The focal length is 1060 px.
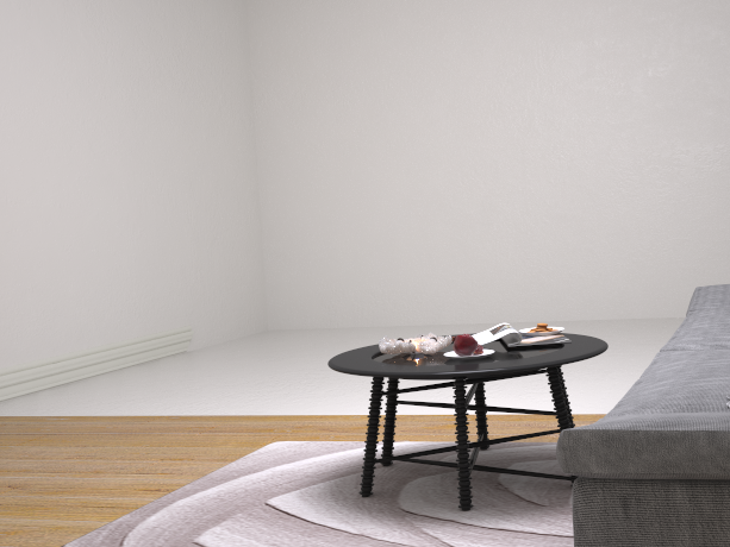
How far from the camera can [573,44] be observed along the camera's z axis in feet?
26.4

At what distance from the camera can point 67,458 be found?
14.8ft

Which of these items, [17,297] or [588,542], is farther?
[17,297]

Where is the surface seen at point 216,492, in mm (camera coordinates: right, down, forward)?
(-500, 743, 3678)

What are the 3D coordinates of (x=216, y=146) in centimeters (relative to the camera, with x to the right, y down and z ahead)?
(-119, -102, 855)

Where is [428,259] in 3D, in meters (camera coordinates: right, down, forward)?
(0.52, -0.11, 8.65)

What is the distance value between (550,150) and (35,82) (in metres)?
3.82

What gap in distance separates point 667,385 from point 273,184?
6843mm

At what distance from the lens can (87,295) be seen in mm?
7010

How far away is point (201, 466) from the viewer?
13.6ft

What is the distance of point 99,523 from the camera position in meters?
3.46

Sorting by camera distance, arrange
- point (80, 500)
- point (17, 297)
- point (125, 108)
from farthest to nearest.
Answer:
point (125, 108) → point (17, 297) → point (80, 500)

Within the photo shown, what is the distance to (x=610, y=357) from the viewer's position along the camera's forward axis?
6171 millimetres

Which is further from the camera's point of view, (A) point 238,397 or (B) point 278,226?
(B) point 278,226

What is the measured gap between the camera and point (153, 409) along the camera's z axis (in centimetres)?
561

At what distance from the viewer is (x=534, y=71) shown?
8.19m

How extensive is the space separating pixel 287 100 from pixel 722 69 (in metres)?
3.60

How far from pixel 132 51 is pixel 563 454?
6245 mm

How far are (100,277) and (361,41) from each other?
3.04m

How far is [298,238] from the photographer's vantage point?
9087 mm

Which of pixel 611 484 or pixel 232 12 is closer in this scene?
pixel 611 484

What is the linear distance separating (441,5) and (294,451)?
17.0 feet

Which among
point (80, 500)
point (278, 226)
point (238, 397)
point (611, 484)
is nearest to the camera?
point (611, 484)
